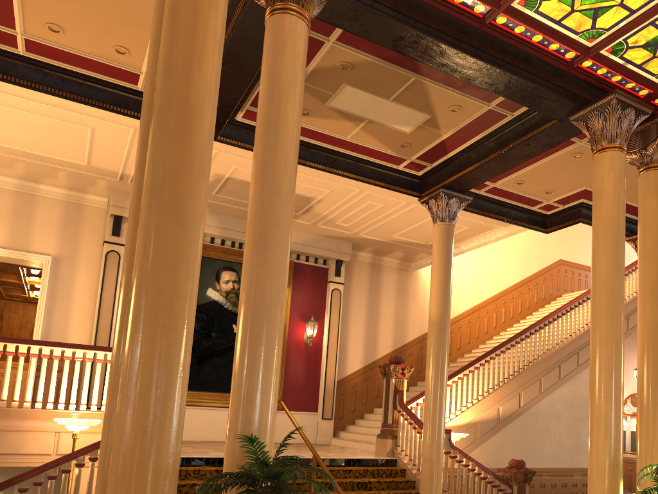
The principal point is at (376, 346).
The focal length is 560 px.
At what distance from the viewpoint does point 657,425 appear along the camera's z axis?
6.33m

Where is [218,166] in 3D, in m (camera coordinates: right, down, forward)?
(-2.68, -3.08, 9.55)

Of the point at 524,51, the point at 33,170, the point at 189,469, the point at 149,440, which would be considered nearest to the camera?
the point at 149,440

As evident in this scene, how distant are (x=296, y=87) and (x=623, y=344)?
4.27 m

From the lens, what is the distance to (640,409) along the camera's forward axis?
6475 mm

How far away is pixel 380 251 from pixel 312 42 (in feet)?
26.5

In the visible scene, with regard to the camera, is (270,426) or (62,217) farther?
(62,217)

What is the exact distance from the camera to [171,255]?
301 centimetres

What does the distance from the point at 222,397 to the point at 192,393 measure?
2.07 ft

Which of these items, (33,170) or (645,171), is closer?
(645,171)

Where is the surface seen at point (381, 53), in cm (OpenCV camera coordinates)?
(5, -324, 617)

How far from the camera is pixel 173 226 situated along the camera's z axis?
3025mm

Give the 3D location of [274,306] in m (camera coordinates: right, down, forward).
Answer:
(-0.74, -0.30, 4.15)

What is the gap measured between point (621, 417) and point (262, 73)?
192 inches

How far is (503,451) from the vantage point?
36.4 ft

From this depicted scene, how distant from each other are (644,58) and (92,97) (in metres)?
6.50

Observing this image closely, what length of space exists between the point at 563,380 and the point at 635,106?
6.83m

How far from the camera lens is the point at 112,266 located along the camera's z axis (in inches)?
433

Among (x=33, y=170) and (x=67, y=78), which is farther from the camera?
(x=33, y=170)

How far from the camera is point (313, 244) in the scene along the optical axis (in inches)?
506

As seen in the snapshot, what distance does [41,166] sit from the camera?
9.91m

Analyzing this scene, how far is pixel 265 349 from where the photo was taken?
4085 millimetres

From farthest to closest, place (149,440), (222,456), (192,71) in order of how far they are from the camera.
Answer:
(222,456) → (192,71) → (149,440)
